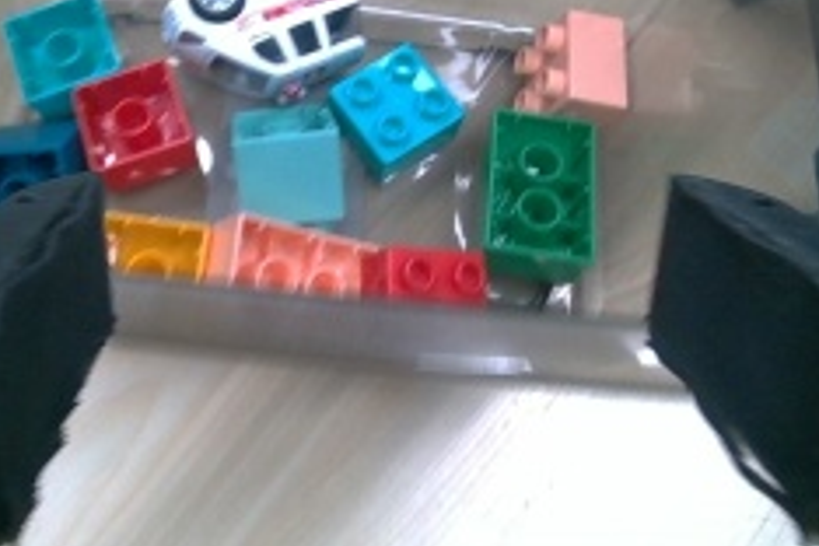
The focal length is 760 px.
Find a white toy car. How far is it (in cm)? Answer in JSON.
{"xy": [260, 26], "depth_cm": 23.1}
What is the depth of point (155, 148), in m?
0.231
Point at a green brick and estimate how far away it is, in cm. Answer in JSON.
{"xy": [544, 145], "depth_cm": 24.1}
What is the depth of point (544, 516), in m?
0.222
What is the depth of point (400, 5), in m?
0.286
